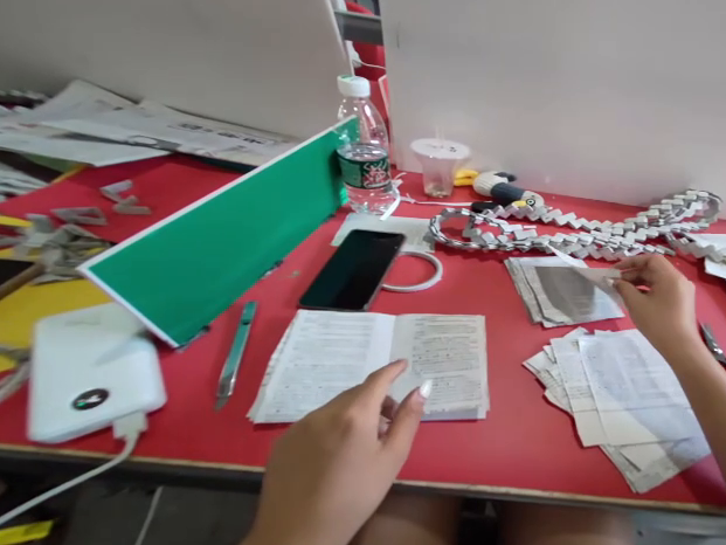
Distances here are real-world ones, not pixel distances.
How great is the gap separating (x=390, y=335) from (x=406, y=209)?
0.935 ft

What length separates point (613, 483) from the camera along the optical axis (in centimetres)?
25.1

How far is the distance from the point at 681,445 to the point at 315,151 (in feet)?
1.861

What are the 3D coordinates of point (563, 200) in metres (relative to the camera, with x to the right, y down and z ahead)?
(0.341, -0.174, 0.581)

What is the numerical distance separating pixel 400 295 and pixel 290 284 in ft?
0.413

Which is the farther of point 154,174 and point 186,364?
point 154,174

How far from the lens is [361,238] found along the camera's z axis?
2.247 feet

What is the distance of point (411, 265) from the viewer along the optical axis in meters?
0.475

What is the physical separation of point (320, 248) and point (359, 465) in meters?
0.367

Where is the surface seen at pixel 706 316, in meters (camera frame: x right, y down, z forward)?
(0.424, 0.078, 0.352)

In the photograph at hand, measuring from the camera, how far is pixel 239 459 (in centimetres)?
34.9

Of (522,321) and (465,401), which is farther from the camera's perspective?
(522,321)

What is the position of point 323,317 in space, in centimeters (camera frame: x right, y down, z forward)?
(-3.6, 6.1, 42.4)

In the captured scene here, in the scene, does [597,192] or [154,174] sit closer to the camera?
[597,192]

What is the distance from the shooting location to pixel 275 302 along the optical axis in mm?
466

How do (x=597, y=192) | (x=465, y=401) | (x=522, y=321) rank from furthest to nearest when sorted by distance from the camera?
(x=597, y=192) → (x=522, y=321) → (x=465, y=401)

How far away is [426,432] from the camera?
0.324 meters

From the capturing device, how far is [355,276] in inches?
24.55

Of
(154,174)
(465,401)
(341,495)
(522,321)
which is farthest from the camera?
(154,174)

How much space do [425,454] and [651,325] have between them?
0.779ft

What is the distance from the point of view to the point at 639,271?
0.290m

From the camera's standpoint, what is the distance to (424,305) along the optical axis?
42.8 centimetres

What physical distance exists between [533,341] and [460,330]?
8.3 centimetres
